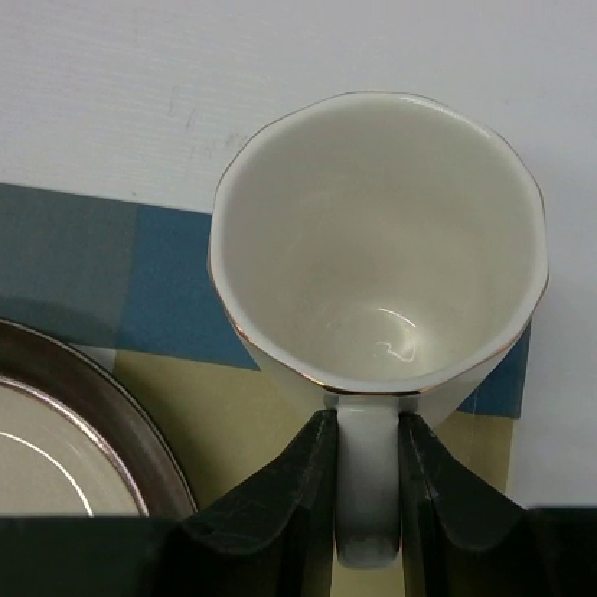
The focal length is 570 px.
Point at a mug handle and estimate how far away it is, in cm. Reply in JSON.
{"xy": [366, 511], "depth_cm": 12.3}
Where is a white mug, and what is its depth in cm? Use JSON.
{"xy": [379, 260], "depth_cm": 18.0}
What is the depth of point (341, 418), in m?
0.133
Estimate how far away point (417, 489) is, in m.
0.092
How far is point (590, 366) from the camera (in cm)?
26.6
